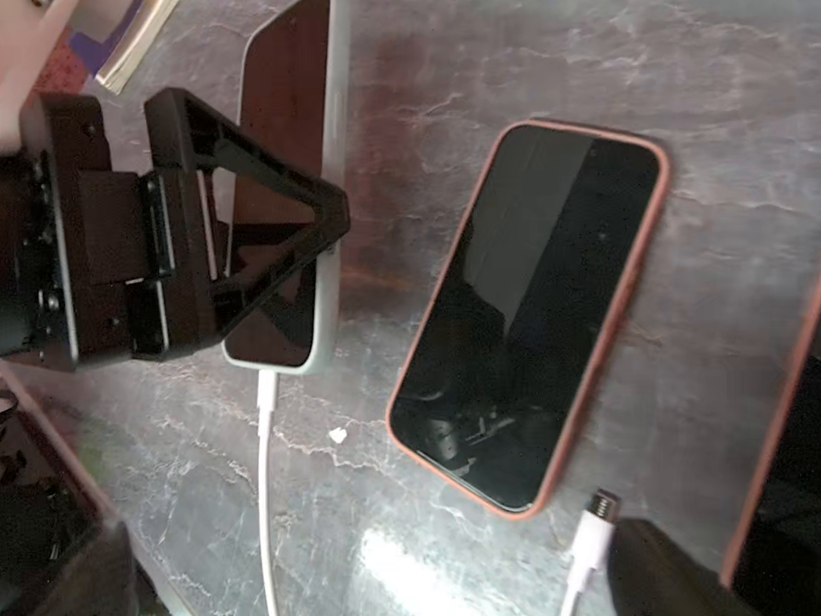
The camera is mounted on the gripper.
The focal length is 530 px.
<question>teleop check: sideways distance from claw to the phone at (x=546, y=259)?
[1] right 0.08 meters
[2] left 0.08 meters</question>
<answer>1</answer>
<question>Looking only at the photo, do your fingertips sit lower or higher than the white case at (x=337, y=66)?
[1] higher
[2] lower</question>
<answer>2</answer>
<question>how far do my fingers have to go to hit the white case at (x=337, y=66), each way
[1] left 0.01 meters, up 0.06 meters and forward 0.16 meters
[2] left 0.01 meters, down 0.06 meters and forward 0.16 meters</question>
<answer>1</answer>
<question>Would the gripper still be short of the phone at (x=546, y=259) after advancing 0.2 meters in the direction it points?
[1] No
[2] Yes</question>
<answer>1</answer>
